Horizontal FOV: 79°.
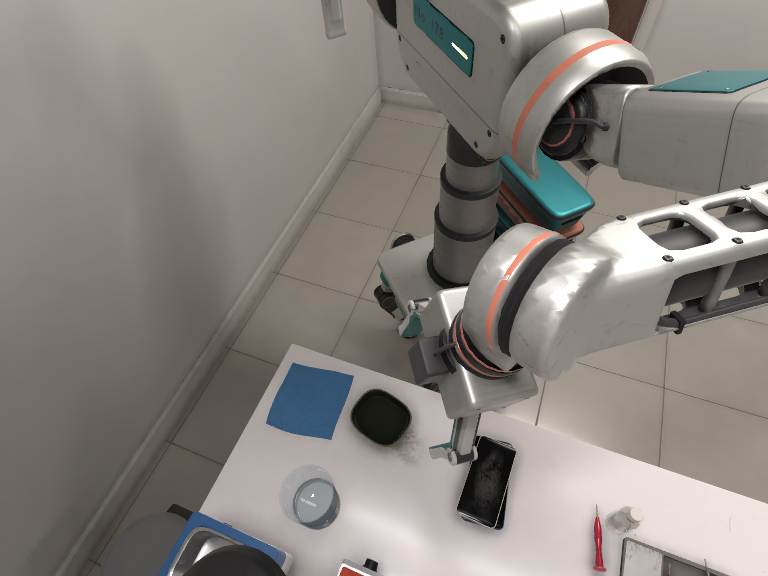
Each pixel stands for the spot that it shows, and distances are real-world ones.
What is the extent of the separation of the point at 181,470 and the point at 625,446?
1.53 metres

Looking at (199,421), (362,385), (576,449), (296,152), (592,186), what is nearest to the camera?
(576,449)

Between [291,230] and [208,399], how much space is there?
83.1cm

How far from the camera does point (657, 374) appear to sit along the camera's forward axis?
172.6cm

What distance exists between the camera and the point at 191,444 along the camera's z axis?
1.68 metres

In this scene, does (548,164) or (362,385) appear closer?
(362,385)

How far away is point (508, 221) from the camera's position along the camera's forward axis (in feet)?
4.40

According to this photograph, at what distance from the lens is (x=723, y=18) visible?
1882mm

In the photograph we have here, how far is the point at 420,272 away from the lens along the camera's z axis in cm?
136.8

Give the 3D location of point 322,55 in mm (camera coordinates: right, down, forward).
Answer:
(-268, -1015, 2035)

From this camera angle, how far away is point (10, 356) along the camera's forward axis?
1.08 metres

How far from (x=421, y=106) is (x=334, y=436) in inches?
89.71

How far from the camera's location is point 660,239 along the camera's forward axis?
0.942 feet

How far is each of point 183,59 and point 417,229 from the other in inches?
47.27

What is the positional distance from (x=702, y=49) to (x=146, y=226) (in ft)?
7.57

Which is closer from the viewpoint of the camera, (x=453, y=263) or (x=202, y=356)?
(x=453, y=263)

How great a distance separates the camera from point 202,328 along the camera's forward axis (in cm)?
174.9

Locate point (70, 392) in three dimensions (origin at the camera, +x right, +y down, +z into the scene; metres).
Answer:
(-0.851, 0.284, 1.266)

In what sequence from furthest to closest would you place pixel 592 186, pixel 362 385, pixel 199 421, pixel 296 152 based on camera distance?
1. pixel 592 186
2. pixel 296 152
3. pixel 199 421
4. pixel 362 385

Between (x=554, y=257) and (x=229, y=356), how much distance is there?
179.4 centimetres

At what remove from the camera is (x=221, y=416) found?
1736 mm

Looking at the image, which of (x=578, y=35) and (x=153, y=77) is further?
(x=153, y=77)

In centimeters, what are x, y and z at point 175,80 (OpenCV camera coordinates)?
(-58.8, -58.5, 131.6)
